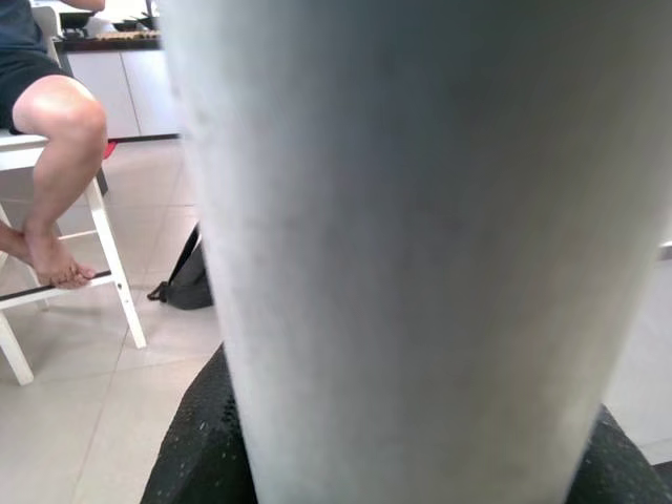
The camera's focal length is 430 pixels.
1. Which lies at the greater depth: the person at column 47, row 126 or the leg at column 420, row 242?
The person.
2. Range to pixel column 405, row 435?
2.3 inches.
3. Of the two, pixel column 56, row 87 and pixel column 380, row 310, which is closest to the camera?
Pixel column 380, row 310.
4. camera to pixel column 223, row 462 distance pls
2.5 inches.
